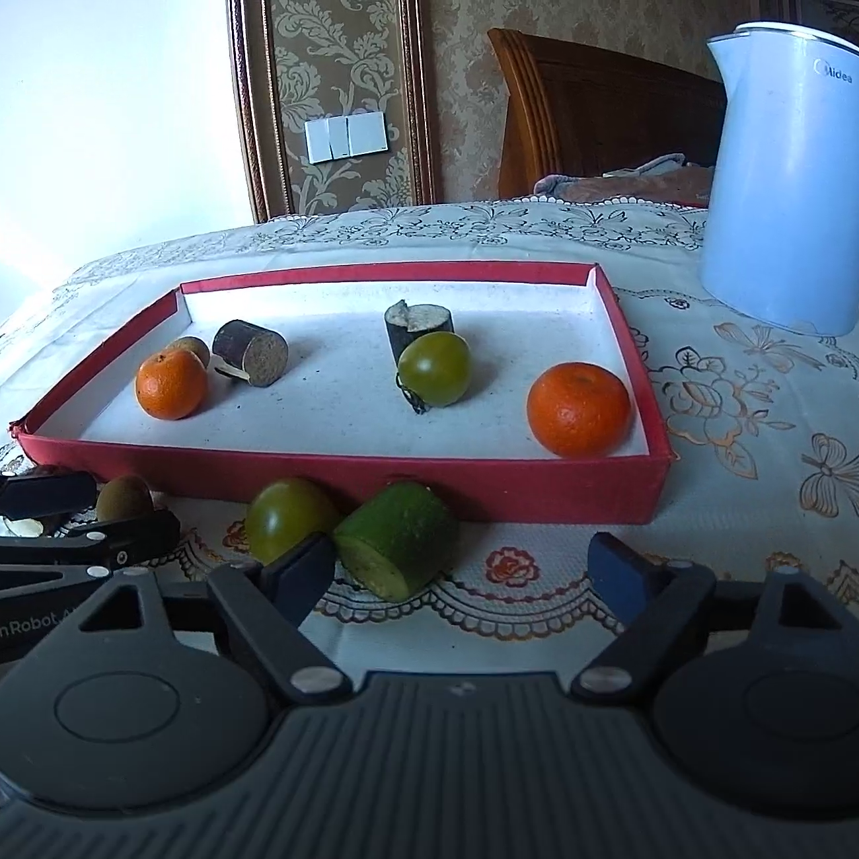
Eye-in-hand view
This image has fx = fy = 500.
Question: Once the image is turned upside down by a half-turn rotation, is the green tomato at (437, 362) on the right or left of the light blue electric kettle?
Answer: right

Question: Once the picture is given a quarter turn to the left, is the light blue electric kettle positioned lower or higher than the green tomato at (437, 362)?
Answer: higher

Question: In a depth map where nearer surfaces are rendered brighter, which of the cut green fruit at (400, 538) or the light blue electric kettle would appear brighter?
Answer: the cut green fruit

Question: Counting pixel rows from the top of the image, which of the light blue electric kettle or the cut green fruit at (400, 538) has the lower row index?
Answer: the light blue electric kettle

